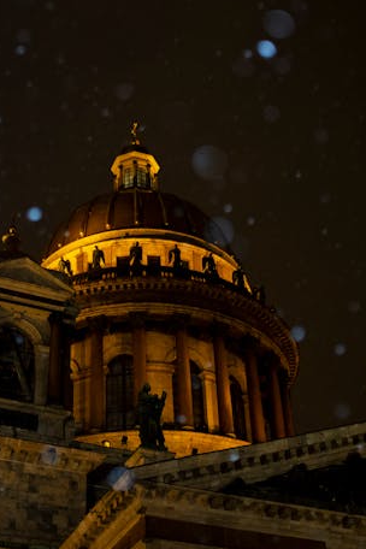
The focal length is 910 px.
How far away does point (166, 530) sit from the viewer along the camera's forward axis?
1971 centimetres

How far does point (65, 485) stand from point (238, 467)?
19.4ft

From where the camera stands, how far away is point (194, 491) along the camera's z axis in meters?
20.1

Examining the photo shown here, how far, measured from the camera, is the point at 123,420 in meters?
39.6

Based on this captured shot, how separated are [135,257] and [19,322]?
15.3 meters

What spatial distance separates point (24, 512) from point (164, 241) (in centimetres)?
2293

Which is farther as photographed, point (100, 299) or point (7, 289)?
point (100, 299)

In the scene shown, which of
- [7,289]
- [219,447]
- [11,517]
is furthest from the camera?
[219,447]

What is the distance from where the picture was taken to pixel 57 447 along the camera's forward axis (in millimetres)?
25711

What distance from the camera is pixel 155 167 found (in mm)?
55000

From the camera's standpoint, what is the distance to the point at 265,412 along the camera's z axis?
43.9m

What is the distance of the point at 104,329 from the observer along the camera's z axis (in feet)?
135

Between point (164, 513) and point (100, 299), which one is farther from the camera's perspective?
point (100, 299)

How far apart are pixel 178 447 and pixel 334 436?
14758mm

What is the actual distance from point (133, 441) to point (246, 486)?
55.1 feet

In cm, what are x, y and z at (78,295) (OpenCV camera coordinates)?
(-479, 97, 4175)

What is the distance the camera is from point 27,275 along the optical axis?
29275 millimetres

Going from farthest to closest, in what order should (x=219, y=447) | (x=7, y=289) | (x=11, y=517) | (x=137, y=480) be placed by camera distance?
(x=219, y=447) > (x=7, y=289) > (x=11, y=517) > (x=137, y=480)

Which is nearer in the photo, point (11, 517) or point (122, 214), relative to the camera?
point (11, 517)

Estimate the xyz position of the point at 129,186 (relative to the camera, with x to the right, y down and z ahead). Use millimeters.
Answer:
(-3114, -5126, 52972)

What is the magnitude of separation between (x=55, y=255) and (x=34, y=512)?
23.2m

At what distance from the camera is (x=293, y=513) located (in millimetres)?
21184

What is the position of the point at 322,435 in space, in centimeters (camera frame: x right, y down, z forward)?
(361, 418, 2376)
